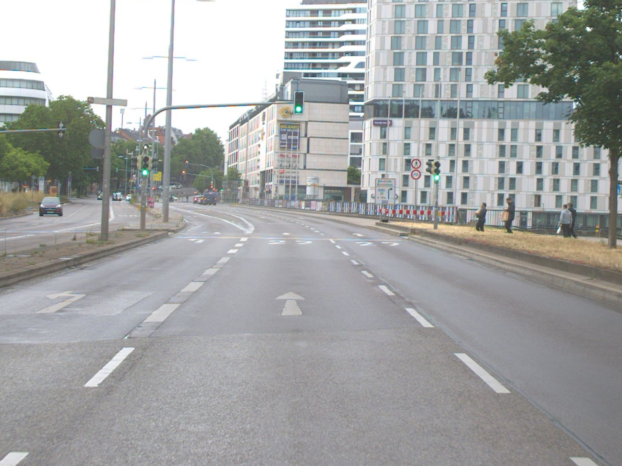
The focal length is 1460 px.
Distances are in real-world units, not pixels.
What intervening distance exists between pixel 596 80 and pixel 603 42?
7.63 ft

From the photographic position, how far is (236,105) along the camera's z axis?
202 ft

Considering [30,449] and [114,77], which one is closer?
[30,449]

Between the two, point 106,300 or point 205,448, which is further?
point 106,300

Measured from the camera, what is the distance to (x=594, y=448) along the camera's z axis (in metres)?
9.35

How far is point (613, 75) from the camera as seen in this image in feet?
136

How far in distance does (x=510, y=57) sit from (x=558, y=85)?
1.71m

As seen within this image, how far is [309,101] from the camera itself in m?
61.3

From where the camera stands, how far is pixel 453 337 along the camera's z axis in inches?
657

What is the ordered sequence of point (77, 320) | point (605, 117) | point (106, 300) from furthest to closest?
point (605, 117) > point (106, 300) > point (77, 320)

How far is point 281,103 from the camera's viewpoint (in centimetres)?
6154

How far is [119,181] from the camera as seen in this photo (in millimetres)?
44599

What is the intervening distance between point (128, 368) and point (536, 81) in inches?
1302

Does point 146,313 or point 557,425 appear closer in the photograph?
point 557,425

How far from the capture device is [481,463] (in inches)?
345

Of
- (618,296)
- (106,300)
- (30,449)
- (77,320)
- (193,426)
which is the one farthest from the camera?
(618,296)

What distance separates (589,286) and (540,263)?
7.59 metres

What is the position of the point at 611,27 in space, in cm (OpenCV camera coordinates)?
(873, -593, 4230)

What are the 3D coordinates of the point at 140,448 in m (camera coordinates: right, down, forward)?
(-1.06, 1.34, 9.13)

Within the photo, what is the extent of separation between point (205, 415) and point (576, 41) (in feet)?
110

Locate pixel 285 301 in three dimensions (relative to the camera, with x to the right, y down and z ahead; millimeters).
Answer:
(-382, 1009, 21679)

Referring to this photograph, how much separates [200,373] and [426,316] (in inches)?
276

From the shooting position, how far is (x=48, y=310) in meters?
19.5
